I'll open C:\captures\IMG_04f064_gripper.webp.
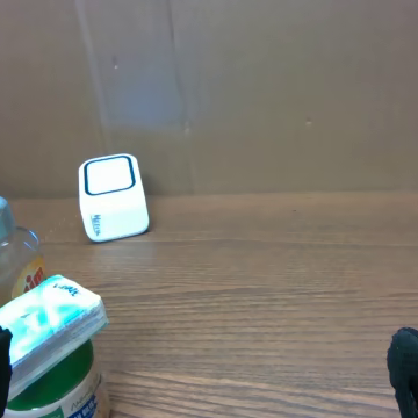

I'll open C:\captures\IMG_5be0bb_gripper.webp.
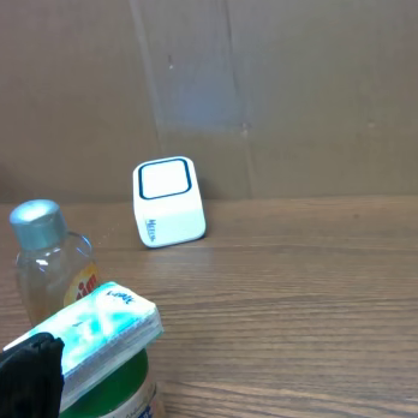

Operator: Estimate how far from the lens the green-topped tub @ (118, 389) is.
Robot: About 23.0 centimeters from the camera.
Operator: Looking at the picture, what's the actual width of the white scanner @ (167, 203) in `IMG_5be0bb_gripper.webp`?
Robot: 8.8 centimeters
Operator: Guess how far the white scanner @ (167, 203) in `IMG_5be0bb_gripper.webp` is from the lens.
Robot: Looks like 52.1 centimeters.
